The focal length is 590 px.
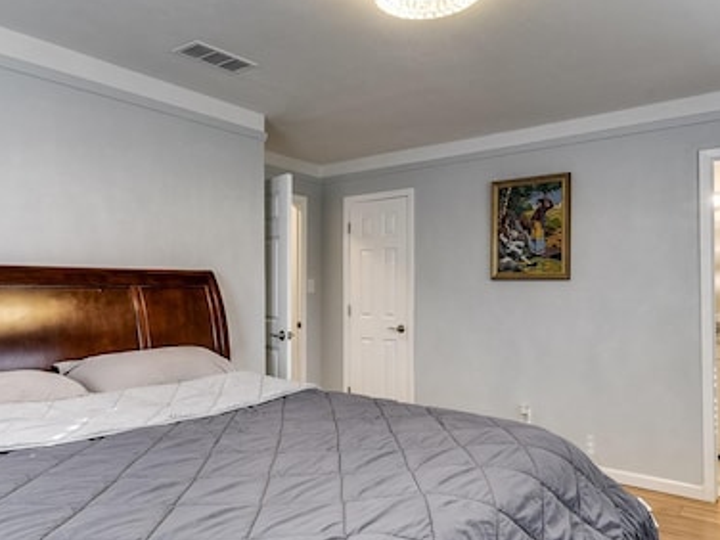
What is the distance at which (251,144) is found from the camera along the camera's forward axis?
396 centimetres

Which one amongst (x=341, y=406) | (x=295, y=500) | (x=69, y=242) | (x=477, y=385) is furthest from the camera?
(x=477, y=385)

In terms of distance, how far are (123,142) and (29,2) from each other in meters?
0.90

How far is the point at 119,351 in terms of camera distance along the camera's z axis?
2949mm

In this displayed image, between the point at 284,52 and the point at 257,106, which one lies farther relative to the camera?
the point at 257,106

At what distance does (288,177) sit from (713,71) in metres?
2.58

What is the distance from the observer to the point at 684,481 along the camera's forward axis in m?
3.76

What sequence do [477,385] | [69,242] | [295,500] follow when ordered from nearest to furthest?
[295,500] < [69,242] < [477,385]

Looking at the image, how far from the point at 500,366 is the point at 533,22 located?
104 inches

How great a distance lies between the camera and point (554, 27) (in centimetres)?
271

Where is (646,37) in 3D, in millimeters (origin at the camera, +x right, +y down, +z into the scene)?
(1333, -1088, 2827)

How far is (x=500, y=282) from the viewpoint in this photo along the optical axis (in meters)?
4.54

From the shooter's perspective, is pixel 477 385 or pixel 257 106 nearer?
pixel 257 106

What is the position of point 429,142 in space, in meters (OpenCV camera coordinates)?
(0.56, -1.03, 4.81)

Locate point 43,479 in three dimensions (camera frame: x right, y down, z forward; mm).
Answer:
(-804, 531, 1440)

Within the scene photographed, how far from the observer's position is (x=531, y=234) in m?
4.38

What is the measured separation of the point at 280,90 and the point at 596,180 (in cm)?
224

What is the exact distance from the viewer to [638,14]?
259 centimetres

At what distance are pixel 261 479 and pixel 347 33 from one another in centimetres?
207

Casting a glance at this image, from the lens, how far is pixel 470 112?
3.99 meters

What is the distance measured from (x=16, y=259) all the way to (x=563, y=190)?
3.46 m

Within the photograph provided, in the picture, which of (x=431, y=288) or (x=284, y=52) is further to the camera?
(x=431, y=288)

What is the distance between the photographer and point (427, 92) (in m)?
3.59
